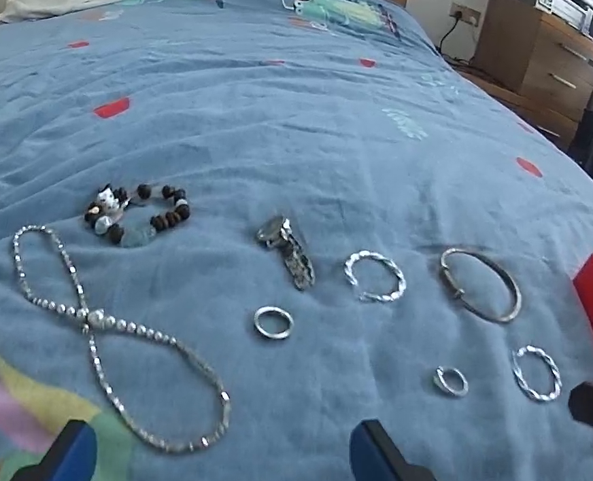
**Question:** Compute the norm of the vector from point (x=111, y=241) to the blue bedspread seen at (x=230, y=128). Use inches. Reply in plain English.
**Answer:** As the crow flies, point (x=111, y=241) to the blue bedspread seen at (x=230, y=128) is 7.0 inches.

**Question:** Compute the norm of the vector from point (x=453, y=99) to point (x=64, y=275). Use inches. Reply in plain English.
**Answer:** As the crow flies, point (x=453, y=99) to point (x=64, y=275) is 29.1 inches.

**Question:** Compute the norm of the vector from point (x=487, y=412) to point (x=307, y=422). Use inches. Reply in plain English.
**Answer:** As the crow flies, point (x=487, y=412) to point (x=307, y=422) is 4.1 inches.

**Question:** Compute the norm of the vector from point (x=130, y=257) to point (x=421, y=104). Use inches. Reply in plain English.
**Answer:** As the crow flies, point (x=130, y=257) to point (x=421, y=104) is 21.4 inches.

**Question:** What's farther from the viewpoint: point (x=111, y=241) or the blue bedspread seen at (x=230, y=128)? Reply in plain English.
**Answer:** Of point (x=111, y=241) and the blue bedspread seen at (x=230, y=128), the one sitting further away is the blue bedspread seen at (x=230, y=128).

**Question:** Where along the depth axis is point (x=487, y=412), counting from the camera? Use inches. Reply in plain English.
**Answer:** The range from the camera to point (x=487, y=412) is 7.8 inches.

